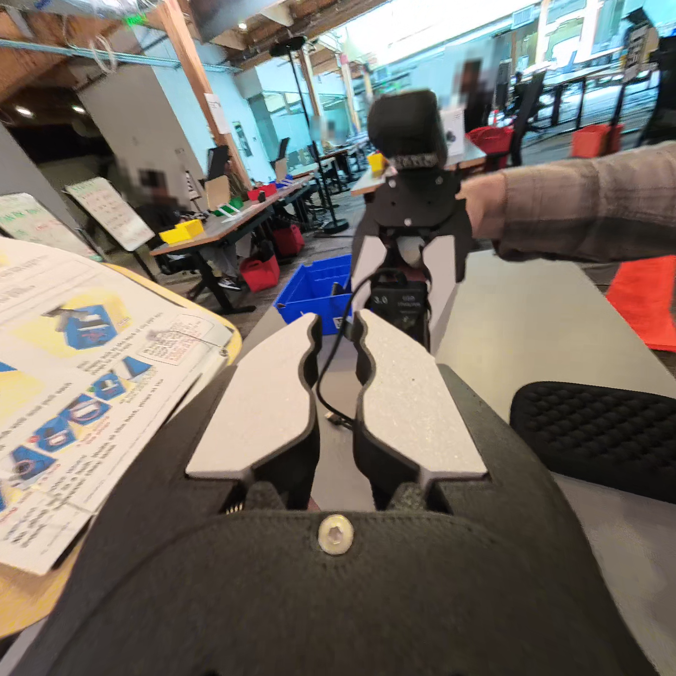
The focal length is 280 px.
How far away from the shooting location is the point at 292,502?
340mm

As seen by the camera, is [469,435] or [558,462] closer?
[469,435]

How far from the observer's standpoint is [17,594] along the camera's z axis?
189mm

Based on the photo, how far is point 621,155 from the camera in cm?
26.6

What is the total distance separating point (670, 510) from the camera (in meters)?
0.26

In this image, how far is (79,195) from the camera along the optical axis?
125.5 cm

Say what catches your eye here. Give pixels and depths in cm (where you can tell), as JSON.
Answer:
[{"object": "hub", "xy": [400, 303], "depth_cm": 24.1}, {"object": "blue bin", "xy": [314, 292]}, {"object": "orange cone", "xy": [644, 300], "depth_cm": 117.1}, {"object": "wooden board", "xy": [28, 602], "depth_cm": 19.0}, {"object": "table", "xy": [535, 331], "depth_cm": 48.3}]

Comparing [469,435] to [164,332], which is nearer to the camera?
[469,435]

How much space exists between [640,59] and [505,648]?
3.39m

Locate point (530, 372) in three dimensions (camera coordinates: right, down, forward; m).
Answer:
(0.287, 0.051, 0.423)

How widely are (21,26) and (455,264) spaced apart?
21.160ft

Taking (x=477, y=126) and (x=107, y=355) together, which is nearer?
(x=107, y=355)

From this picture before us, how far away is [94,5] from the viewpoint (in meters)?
2.75

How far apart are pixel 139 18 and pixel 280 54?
2316mm

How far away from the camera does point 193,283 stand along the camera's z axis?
12.781 feet

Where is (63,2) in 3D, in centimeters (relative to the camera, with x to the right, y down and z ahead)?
(-247.0, -302.1, 255.5)

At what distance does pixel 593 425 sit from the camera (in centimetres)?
32.3

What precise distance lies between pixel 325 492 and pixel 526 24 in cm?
767.0
